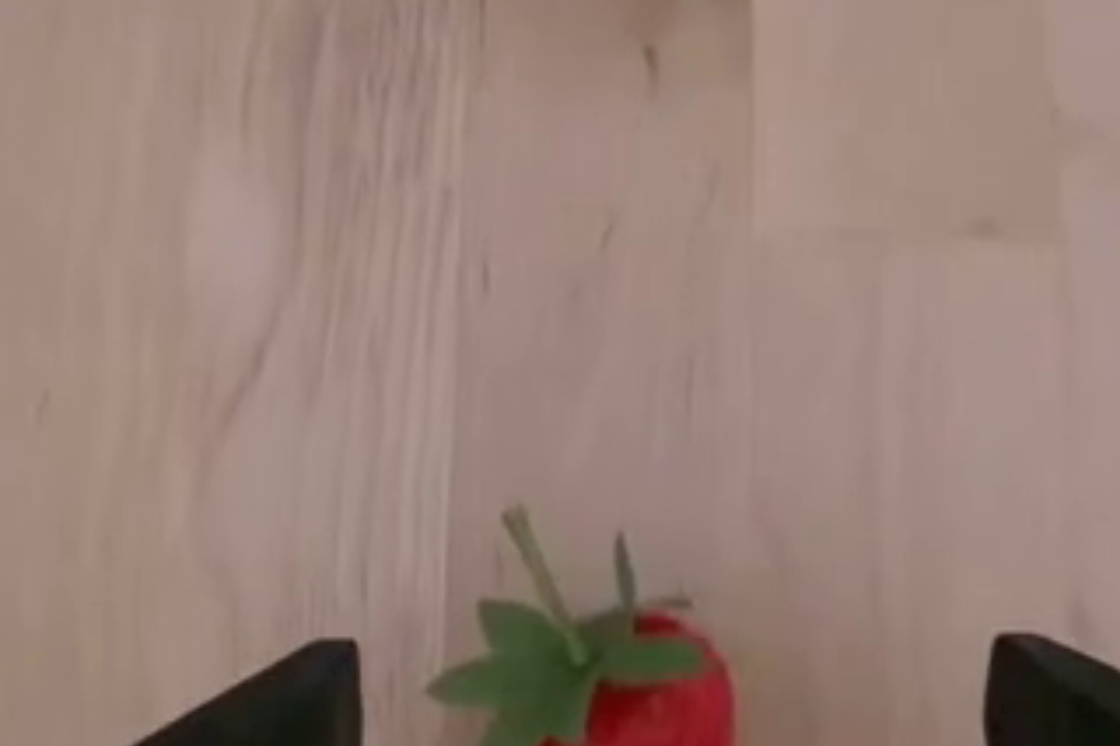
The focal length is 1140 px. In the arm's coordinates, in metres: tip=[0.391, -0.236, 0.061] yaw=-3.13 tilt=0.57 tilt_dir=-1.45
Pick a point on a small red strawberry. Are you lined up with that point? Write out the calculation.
Small red strawberry: pixel (628, 740)
Spot straight below the gripper: (664, 690)
Gap right in the picture ≈ -0.004 m
Gap up in the picture ≈ -0.006 m
Picture right, in the arm's axes = (cos(yaw), sin(yaw)) = (cos(-3.13), sin(-3.13)) = (-1.000, -0.012)
Picture up, in the arm's axes = (-sin(yaw), cos(yaw)) = (0.012, -1.000)
Move = gap right * picture right + gap up * picture up = -0.004 * (-1.000, -0.012) + (-0.006) * (0.012, -1.000) = (0.004, 0.006) m
New position = tip + move = (0.391, -0.236) + (0.004, 0.006) = (0.395, -0.230) m
Distance to move = sqrt(0.004^2 + 0.006^2) = 0.007 m
Lined up (within 0.02 m)? 0.007 < 0.02, so yes
